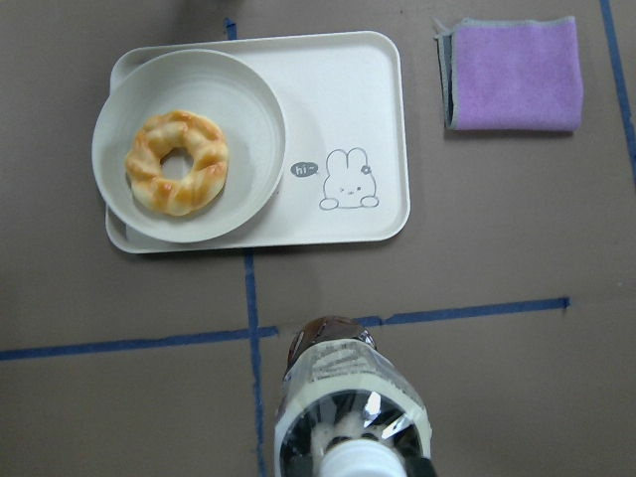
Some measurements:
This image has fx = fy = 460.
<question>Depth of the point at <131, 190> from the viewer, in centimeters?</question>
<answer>47.1 cm</answer>
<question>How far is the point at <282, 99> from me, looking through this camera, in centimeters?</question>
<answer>48.7 cm</answer>
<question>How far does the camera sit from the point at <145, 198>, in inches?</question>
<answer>17.7 in</answer>
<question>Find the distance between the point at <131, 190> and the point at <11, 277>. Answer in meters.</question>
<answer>0.157 m</answer>
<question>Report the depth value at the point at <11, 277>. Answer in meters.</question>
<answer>0.477 m</answer>
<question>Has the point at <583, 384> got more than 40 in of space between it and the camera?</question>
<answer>No</answer>
